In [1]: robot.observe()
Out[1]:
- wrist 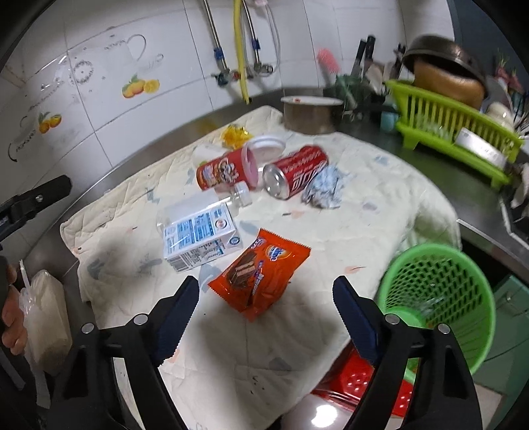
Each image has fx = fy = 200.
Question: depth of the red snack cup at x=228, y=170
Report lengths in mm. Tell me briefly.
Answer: Around 337 mm.

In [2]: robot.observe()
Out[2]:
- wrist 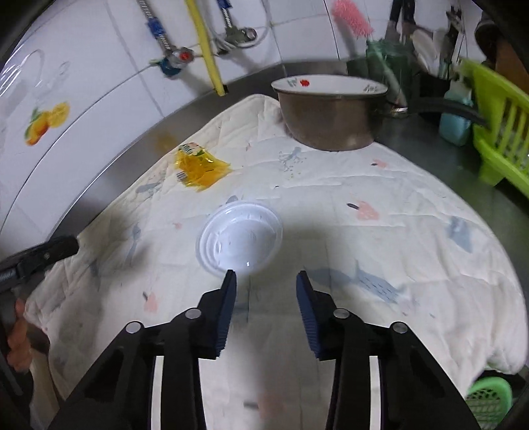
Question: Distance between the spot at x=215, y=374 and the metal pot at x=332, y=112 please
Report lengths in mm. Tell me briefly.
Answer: 318 mm

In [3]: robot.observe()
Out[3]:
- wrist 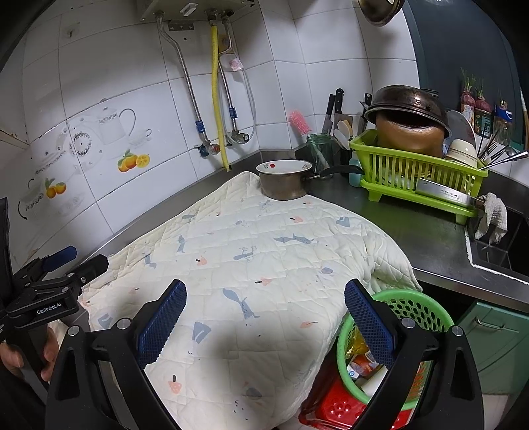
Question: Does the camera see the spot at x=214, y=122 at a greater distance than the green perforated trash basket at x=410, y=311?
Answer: yes

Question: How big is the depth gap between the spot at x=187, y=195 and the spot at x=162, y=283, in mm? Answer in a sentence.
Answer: I'd say 170 mm.

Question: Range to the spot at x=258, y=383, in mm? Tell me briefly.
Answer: 225 mm.

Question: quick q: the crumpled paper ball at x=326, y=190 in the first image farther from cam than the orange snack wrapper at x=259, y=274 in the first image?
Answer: yes

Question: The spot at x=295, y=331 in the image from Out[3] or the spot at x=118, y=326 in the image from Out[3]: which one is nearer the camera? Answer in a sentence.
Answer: The spot at x=118, y=326 in the image from Out[3] is in front.

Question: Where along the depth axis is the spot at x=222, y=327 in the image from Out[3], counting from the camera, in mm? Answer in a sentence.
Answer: The camera is 319 mm from the spot at x=222, y=327 in the image from Out[3].

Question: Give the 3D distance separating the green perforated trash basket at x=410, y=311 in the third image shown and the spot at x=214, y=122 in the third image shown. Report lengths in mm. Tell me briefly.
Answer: approx 804 mm

